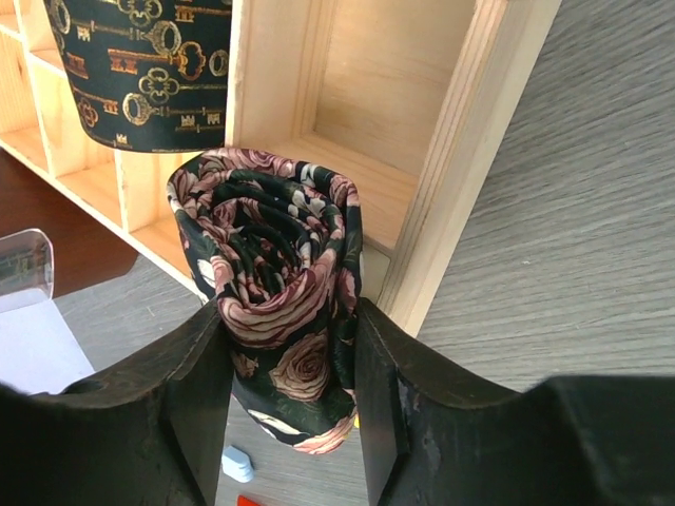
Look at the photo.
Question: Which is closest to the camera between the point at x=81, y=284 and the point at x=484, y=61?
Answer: the point at x=484, y=61

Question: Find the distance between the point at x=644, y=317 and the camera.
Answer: 16.5 centimeters

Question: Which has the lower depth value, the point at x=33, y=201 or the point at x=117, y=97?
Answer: the point at x=117, y=97

